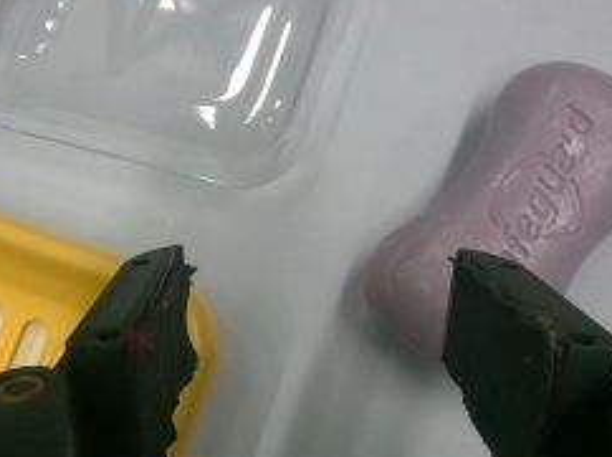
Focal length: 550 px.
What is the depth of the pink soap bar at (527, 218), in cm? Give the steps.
True size ≈ 3.9 cm
Edge pixels: (471, 162), (578, 269)
Size in the image = sqrt((578 - 471)^2 + (269 - 162)^2) = 151 px
Distance = focal length * true size / size in the image = 550 * 3.9 / 151 = 14.2 cm
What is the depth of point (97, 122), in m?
0.200
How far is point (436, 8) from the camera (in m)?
0.186
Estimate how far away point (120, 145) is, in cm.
19.6
